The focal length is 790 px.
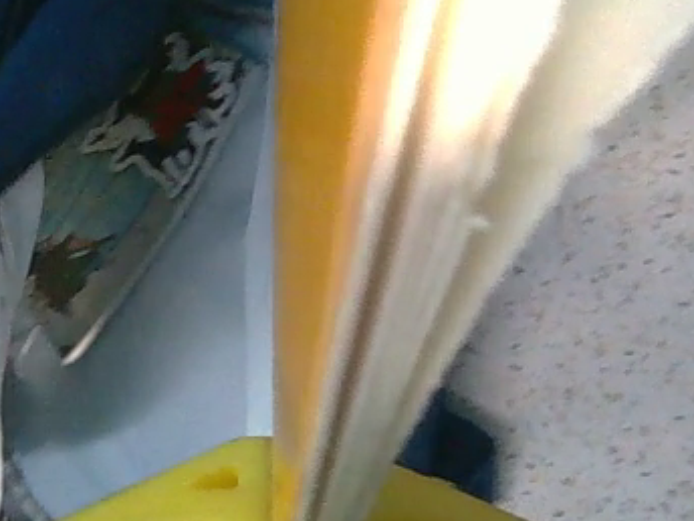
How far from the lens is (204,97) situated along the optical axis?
341 millimetres

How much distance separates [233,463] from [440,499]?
0.86 inches

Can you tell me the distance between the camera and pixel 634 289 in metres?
0.271

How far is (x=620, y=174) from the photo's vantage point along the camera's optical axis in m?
0.279

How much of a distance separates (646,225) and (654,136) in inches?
1.20

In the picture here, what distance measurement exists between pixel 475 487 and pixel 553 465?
3.0 centimetres

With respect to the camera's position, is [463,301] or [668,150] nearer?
[463,301]

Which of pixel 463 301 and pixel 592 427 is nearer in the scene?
pixel 463 301

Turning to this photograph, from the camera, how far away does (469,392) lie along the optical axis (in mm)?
305

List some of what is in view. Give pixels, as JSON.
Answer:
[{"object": "yellow-covered book", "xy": [432, 57]}]

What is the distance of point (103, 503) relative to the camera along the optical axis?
0.244ft

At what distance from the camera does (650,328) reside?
267mm

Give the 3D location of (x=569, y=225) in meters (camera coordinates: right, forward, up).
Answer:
(0.078, 0.288, 0.013)

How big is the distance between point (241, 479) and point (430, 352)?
0.036 meters

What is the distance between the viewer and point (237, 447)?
0.088m

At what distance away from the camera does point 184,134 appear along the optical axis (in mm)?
344

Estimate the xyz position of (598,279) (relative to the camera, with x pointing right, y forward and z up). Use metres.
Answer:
(0.085, 0.279, -0.006)
